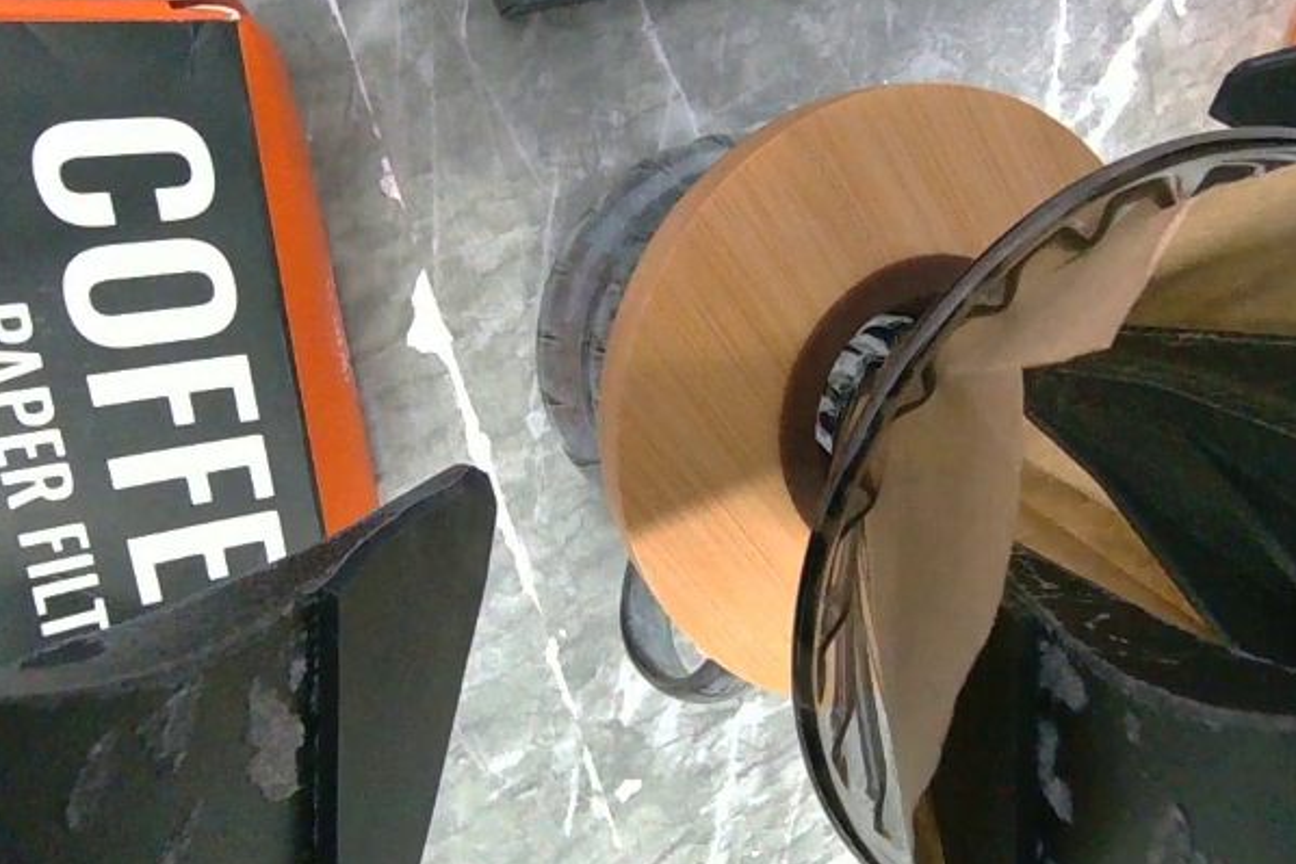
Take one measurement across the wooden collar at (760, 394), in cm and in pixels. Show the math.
True size ≈ 10.1 cm
Endpoints: (648, 583), (944, 86)
Size in pixels = √((944 − 648)² + (583 − 86)²) = 578 px
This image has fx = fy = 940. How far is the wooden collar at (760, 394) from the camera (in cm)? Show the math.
Distance from the camera = focal length × true size ÷ size in pixels = 940 × 10.1 ÷ 578 = 16.4 cm
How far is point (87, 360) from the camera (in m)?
0.168
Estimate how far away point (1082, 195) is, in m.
0.104
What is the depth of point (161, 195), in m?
0.167
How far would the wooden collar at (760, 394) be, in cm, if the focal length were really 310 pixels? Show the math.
Distance from the camera = focal length × true size ÷ size in pixels = 310 × 10.1 ÷ 578 = 5.4 cm
